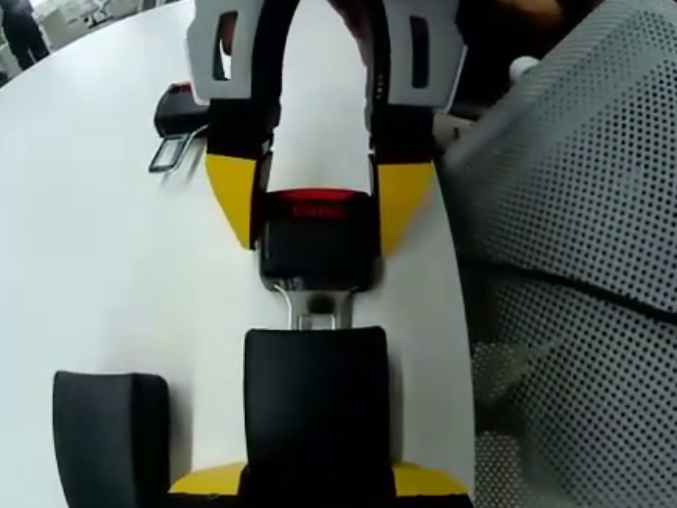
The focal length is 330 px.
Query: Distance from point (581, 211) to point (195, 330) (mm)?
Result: 186 mm.
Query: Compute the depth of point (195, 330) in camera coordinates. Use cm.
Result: 13.7 cm.
